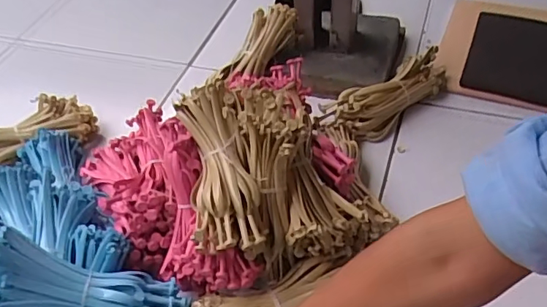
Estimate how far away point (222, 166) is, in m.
0.583
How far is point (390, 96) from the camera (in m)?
0.804
